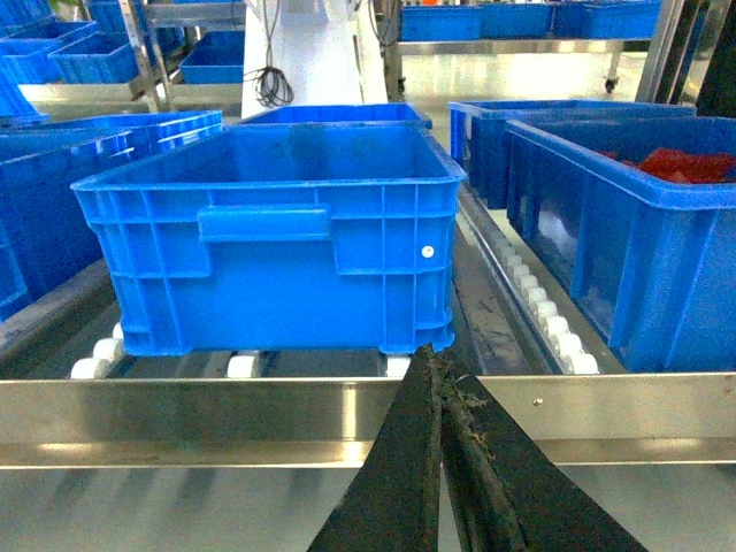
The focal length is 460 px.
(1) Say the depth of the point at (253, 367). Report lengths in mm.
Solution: 424 mm.
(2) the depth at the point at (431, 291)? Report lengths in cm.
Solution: 38.9 cm.
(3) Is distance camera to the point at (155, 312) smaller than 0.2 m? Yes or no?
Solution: No.
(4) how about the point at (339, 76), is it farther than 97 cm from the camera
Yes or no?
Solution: Yes.
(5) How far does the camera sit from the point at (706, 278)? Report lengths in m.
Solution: 0.341 m.
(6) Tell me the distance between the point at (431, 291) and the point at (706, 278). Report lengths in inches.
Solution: 8.1 in.
